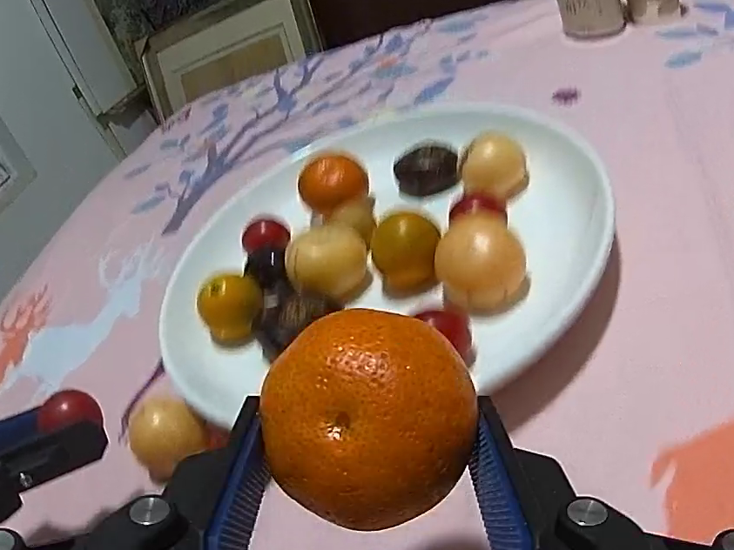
Prompt: From the camera's angle, does the tomato located at (229, 299) head right if it's pushed at the orange located at (369, 405)?
Response: Yes.

Prompt: Looking from the bottom of the picture upward, is the tomato located at (229, 299) seen earlier than the orange located at (369, 405)?
Response: No.

Prompt: If the two objects were actually the same size, which would look smaller in the image, the tomato located at (229, 299) or the orange located at (369, 405)?
Response: The tomato.

Prompt: Measuring distance in pixels from the image's bottom edge, which of the tomato located at (229, 299) or the orange located at (369, 405) is closer?
Response: The orange.

